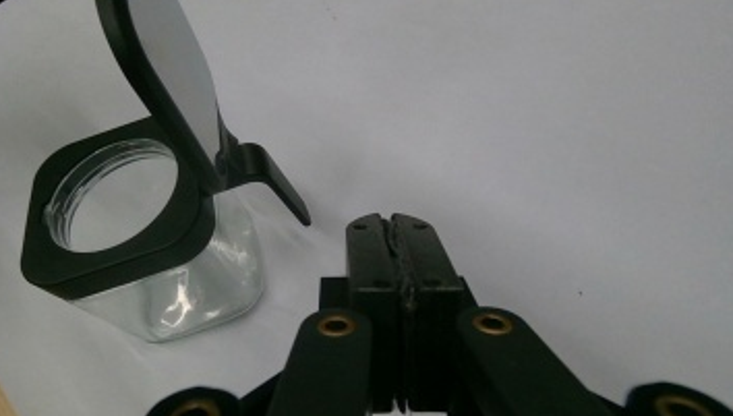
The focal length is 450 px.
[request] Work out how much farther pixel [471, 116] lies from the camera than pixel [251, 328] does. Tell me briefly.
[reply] Estimated 5.2 centimetres.
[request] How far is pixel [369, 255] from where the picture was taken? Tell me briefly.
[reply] 9.2 centimetres or so.
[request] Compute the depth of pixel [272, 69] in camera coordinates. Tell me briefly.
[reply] Roughly 32.4 centimetres.
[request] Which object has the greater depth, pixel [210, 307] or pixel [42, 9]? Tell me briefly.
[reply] Pixel [42, 9], by depth.
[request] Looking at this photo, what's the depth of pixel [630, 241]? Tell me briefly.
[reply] Looks like 22.1 centimetres.
